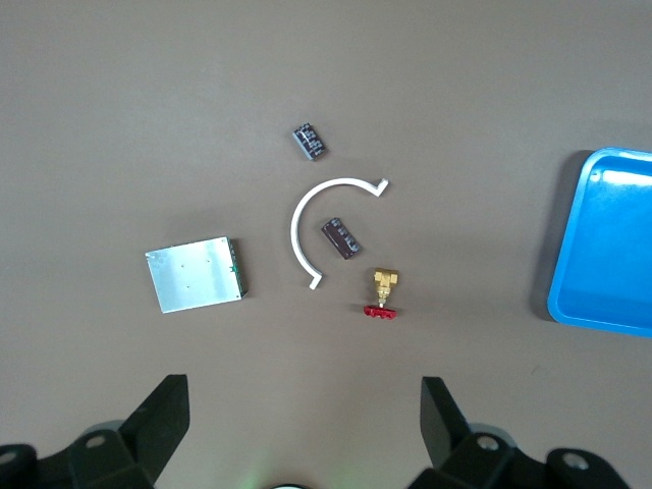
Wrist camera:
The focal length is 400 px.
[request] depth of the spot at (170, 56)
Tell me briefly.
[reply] Looks like 22.8 inches.
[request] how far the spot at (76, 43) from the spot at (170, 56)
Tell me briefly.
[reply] Approximately 5.6 inches.
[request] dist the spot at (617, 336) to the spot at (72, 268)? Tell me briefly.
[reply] That's roughly 34.9 inches.
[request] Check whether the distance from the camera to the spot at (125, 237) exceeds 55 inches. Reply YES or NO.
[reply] NO
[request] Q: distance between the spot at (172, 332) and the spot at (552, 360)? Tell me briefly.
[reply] Straight line: 24.5 inches.
